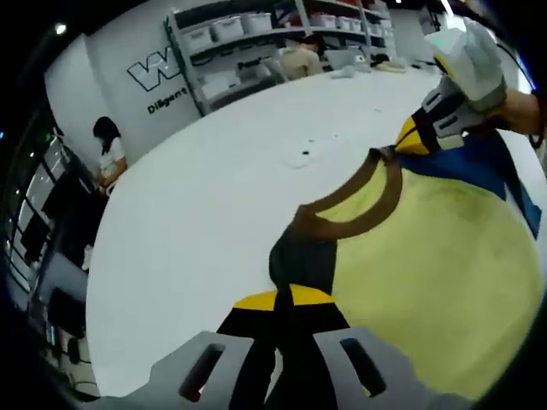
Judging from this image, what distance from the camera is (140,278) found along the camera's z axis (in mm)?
168

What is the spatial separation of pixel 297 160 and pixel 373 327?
0.694 feet

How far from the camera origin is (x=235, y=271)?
15.1 centimetres

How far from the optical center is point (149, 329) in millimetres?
119

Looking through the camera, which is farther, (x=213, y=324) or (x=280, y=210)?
(x=280, y=210)

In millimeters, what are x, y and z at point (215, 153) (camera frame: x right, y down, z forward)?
(-121, -101, 334)

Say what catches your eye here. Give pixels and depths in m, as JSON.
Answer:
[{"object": "yellow shirt", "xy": [427, 265], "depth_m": 0.099}, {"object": "white table", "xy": [214, 196], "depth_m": 0.234}]

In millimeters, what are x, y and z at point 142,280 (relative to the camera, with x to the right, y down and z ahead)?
(-167, 94, 165)

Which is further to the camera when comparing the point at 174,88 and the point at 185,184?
the point at 174,88

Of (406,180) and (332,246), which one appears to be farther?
(406,180)

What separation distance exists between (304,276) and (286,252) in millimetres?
27

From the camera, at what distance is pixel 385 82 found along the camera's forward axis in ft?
1.65

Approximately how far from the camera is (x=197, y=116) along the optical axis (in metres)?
1.93

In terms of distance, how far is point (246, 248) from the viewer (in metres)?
0.17

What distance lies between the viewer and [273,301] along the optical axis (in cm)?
9.0

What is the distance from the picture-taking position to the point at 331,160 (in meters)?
0.22

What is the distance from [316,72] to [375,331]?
1.66 meters

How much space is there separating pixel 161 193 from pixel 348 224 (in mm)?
318
